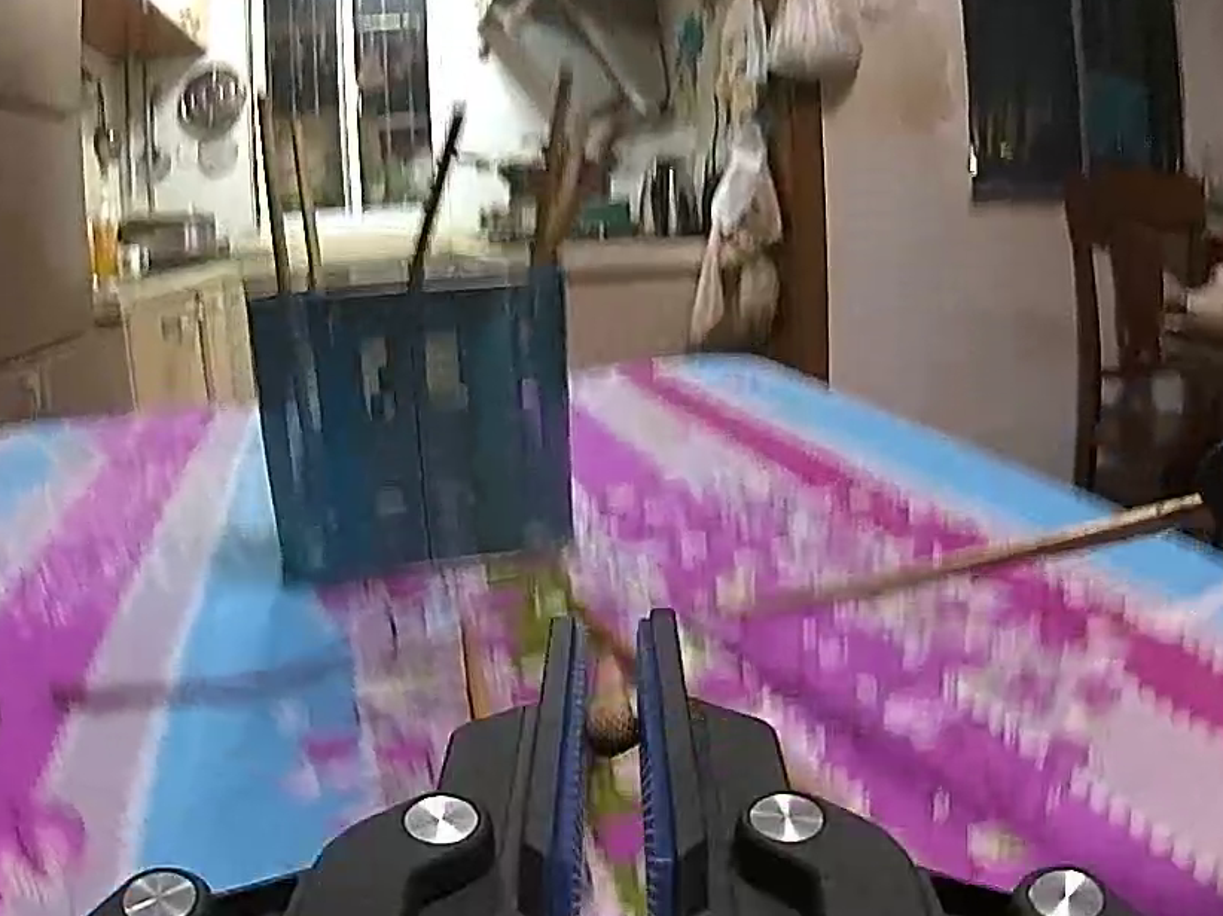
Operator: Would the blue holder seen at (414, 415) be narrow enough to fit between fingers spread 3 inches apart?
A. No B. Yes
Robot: A
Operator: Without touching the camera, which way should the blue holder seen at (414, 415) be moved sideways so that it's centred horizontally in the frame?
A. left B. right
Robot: B
